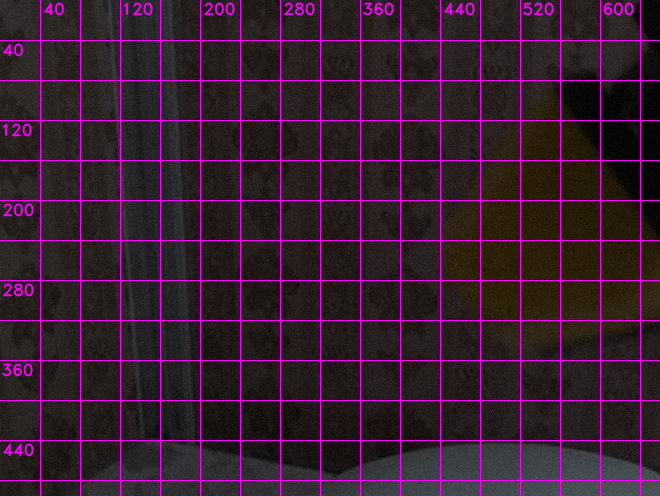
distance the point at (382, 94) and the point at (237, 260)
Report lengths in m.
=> 0.222 m
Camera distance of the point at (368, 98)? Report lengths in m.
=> 0.735 m
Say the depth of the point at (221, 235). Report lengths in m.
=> 0.828 m
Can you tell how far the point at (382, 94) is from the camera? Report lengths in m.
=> 0.729 m
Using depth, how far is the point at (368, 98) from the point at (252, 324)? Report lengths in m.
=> 0.257 m
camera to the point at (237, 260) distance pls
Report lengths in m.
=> 0.826 m
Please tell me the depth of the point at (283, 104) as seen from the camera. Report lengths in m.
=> 0.771 m
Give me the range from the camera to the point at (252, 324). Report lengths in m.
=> 0.835 m
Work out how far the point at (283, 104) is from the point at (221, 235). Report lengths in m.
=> 0.146 m
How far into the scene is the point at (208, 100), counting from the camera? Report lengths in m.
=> 0.803 m
